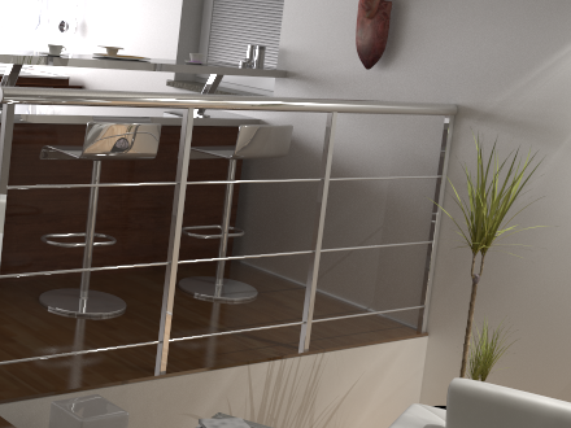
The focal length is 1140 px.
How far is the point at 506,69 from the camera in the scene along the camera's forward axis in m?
4.96

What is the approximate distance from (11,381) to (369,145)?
2275mm

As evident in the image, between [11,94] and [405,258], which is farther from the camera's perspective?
[405,258]

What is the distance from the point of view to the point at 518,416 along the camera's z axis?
12.0 ft

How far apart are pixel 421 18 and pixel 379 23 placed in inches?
7.8

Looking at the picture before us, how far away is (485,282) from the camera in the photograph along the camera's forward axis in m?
5.10

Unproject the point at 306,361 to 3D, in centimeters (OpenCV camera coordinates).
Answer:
(8, 60, 480)

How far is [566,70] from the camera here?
476cm

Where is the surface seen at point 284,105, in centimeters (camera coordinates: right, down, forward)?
(0, -42, 441)

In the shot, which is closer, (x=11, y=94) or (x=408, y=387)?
(x=11, y=94)

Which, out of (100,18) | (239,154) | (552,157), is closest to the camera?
(552,157)

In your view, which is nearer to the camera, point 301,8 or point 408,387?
point 408,387

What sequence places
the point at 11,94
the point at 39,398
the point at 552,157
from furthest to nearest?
the point at 552,157 > the point at 39,398 > the point at 11,94

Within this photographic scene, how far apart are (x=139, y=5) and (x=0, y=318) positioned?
9.01 feet

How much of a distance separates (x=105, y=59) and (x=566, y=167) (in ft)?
6.80

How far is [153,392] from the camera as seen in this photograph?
4250 millimetres

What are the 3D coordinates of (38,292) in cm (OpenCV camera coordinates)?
(-112, 36, 511)

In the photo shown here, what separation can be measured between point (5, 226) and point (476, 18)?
2.31m

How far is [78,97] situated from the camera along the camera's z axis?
373 cm

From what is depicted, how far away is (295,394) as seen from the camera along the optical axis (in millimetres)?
4795

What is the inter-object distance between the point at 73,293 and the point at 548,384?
2054mm

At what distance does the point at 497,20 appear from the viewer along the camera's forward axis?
196 inches

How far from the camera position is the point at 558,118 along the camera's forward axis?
15.8 feet
